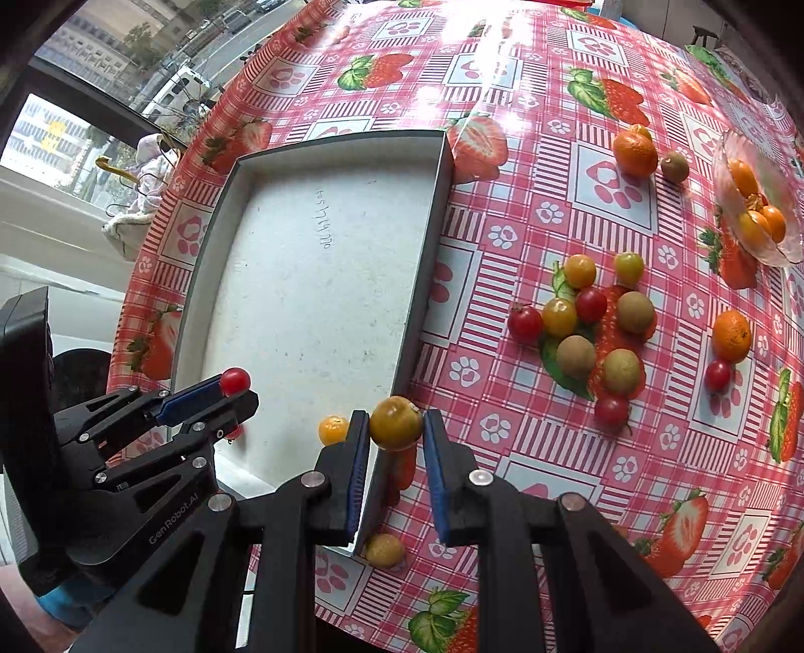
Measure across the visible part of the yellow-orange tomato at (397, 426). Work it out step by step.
Physical size: about 2.0 cm
Opposite edges: (379, 403), (411, 444)
Apparent size = sqrt((411 - 379)^2 + (444 - 403)^2) = 52 px
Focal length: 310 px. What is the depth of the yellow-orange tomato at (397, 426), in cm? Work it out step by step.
Depth = focal length * physical size / apparent size = 310 * 2.0 / 52 = 11.9 cm
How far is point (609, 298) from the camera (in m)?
0.161
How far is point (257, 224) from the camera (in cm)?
25.1
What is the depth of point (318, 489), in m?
0.072
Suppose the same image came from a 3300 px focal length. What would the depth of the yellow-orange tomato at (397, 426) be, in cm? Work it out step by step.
Depth = focal length * physical size / apparent size = 3300 * 2.0 / 52 = 126.9 cm
